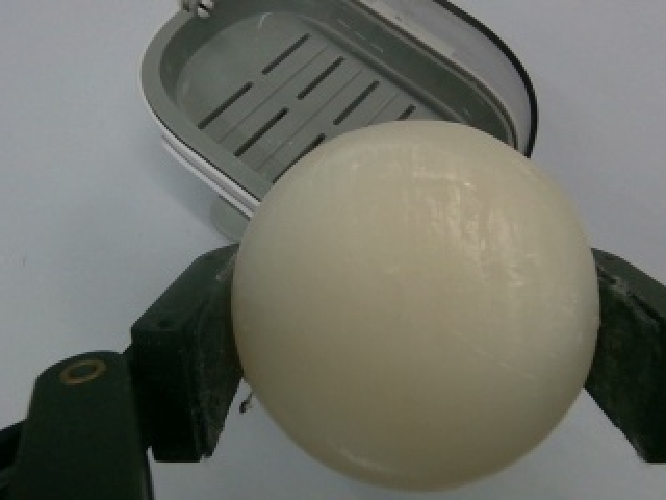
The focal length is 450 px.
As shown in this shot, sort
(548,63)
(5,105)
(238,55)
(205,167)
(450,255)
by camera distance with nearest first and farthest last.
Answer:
(450,255), (205,167), (238,55), (548,63), (5,105)

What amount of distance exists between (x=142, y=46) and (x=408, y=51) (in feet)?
0.42

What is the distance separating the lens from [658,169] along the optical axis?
17.3 cm

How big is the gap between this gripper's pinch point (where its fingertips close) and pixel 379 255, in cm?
4.1

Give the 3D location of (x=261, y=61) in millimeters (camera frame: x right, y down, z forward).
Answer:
(-25, -67, 163)

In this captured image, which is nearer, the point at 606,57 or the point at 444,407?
the point at 444,407

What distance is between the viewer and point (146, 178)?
0.20 metres

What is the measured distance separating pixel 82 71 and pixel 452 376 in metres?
0.22

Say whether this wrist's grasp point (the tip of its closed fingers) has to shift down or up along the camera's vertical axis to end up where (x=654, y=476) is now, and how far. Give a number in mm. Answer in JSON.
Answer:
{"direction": "down", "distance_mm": 75}

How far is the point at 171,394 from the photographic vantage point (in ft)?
0.23

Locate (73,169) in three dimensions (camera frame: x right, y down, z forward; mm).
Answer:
(-112, -35, 205)

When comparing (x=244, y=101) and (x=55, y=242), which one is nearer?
(x=244, y=101)

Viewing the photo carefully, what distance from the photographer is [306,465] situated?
16.9 cm

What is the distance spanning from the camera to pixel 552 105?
0.602 ft

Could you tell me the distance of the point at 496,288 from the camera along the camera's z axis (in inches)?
2.74

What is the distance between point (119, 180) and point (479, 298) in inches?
7.02

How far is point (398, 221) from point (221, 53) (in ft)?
0.40

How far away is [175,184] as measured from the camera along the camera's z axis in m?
0.20

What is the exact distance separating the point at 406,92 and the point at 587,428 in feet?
0.46

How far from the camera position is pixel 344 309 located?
0.07 meters

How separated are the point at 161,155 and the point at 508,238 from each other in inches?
6.71

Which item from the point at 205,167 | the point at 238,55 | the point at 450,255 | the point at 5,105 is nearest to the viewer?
the point at 450,255

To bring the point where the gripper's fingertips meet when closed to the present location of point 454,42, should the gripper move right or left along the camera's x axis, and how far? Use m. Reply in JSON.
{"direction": "right", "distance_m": 0.025}

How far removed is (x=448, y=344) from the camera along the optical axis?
0.07m

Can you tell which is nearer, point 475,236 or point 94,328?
point 475,236

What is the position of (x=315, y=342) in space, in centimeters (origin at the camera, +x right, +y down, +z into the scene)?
(-0.3, 1.5, 7.6)

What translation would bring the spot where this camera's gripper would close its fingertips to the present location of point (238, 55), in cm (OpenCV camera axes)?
(-5.1, -7.5, 5.1)
